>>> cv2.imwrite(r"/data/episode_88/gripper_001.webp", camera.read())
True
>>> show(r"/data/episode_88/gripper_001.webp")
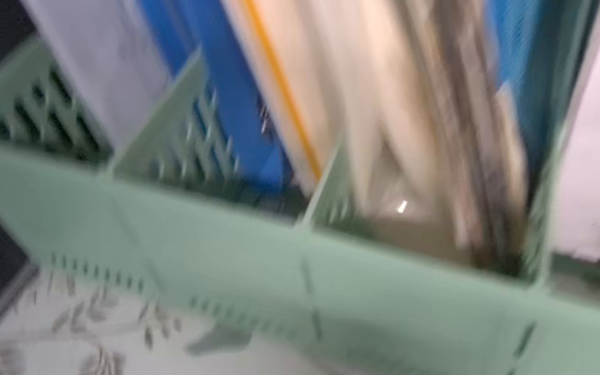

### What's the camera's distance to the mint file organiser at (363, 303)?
189 mm

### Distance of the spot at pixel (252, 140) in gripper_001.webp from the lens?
270 mm

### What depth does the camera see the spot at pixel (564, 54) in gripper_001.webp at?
183 mm

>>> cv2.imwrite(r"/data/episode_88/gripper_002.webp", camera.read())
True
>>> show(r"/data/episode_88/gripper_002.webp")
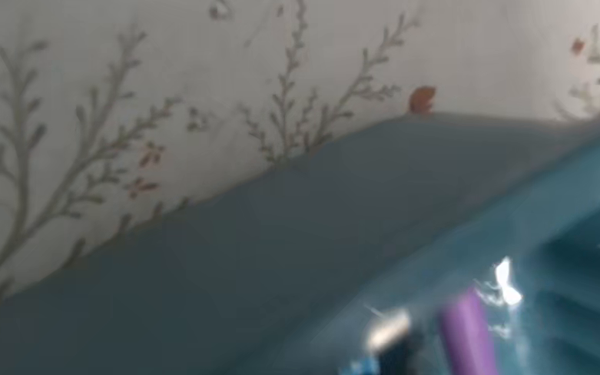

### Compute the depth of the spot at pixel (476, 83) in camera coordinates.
111 mm

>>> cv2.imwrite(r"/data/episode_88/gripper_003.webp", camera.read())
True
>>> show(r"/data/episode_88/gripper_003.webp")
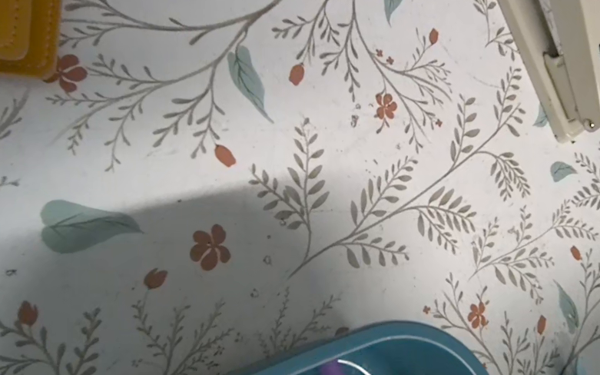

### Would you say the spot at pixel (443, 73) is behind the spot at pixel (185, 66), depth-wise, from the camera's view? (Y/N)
Y

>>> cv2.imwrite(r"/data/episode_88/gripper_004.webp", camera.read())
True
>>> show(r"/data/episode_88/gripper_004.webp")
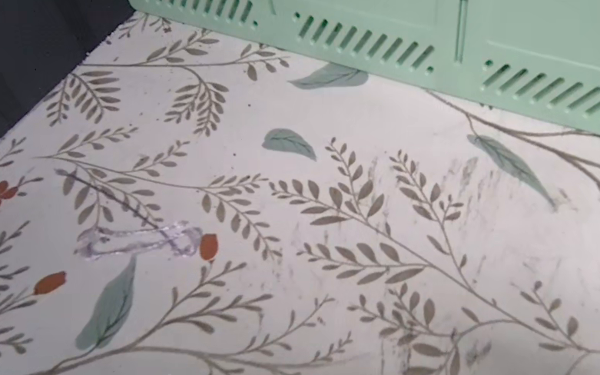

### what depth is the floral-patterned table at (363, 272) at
161 mm

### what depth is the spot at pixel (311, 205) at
181 mm

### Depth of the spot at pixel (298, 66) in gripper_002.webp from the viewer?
97 mm

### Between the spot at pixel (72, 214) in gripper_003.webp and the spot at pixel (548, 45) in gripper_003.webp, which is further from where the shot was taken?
the spot at pixel (548, 45) in gripper_003.webp

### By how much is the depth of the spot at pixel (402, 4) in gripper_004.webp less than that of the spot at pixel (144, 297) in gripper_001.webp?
87 mm

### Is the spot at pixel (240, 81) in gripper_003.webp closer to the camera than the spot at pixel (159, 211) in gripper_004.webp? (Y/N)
N

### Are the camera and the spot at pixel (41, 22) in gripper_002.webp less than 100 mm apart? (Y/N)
Y

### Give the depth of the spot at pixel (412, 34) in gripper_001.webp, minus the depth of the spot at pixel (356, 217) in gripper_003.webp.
-86 mm

